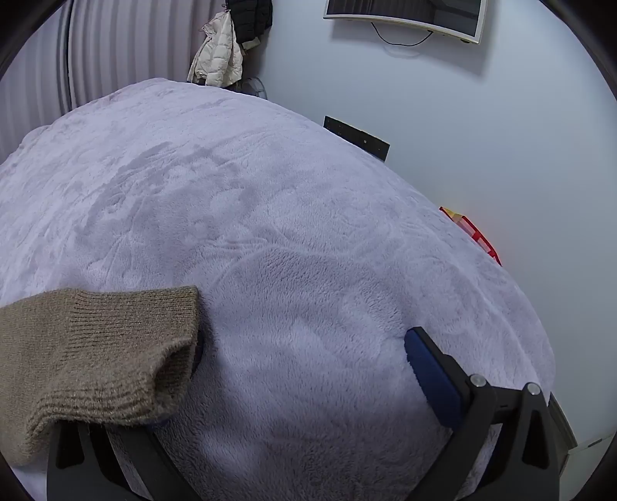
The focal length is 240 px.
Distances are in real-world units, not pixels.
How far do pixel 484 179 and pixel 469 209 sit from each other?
0.438ft

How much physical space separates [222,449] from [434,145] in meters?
1.000

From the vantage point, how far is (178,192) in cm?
14.0

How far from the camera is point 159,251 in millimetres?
111

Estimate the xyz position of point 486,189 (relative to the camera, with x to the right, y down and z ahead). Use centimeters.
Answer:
(66.2, -26.7, 63.3)

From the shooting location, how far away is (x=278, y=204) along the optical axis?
14.2cm

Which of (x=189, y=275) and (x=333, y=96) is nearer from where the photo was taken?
(x=189, y=275)

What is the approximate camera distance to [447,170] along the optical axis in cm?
73.2

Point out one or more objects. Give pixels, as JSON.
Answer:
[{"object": "ribbed sleeve cuff", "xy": [127, 328]}]

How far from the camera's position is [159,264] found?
0.350 feet

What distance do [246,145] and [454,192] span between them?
85.9 cm

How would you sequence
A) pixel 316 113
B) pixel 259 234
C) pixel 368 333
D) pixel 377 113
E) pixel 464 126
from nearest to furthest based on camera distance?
pixel 368 333
pixel 259 234
pixel 464 126
pixel 377 113
pixel 316 113

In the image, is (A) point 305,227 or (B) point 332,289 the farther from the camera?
(A) point 305,227

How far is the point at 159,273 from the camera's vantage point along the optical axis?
0.342 ft

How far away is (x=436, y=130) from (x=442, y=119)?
54 mm

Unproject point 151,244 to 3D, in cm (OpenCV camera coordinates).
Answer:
(-8.3, -1.0, 11.2)

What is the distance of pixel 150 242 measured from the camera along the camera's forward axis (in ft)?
0.370

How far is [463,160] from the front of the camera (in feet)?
2.165
